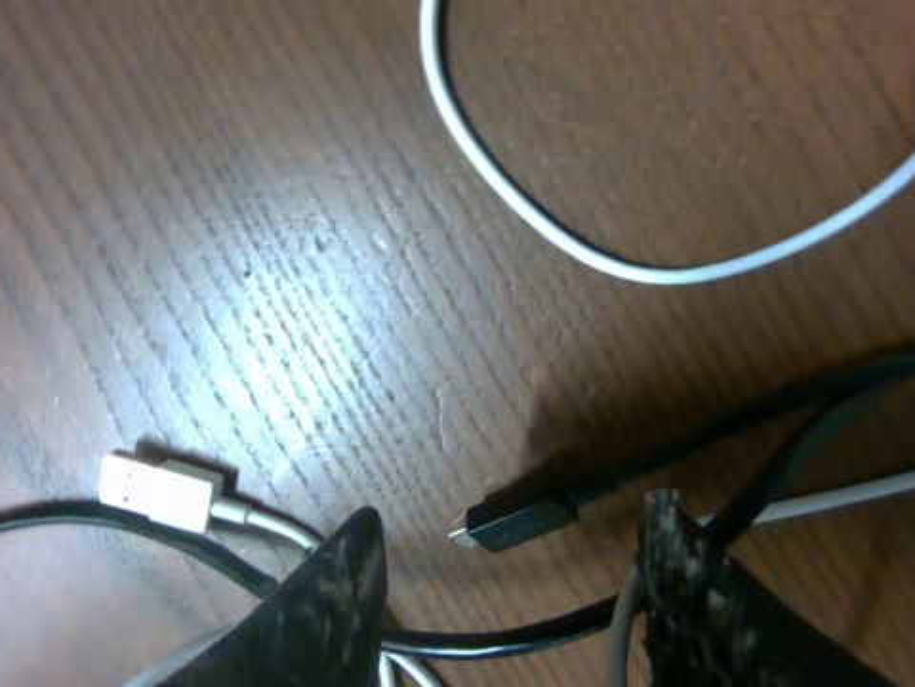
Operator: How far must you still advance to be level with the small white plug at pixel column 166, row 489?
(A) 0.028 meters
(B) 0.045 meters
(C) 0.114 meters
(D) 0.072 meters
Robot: B
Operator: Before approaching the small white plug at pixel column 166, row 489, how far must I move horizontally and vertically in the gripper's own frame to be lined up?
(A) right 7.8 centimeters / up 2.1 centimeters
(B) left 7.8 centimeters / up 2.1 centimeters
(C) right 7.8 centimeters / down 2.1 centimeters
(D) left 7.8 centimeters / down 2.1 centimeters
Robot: D
